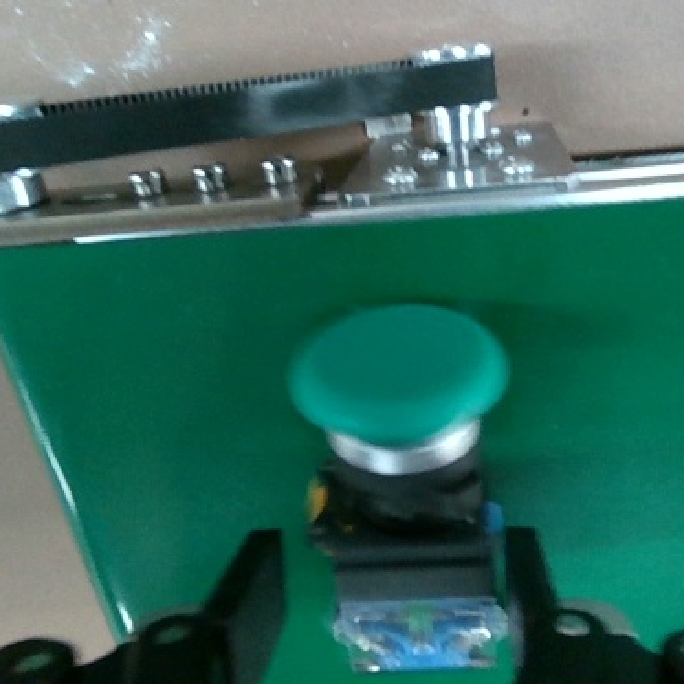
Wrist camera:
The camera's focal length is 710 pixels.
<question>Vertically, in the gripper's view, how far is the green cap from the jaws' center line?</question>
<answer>4.9 centimeters up in the tool frame.</answer>
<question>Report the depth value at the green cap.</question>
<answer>Estimated at 14.0 centimeters.</answer>
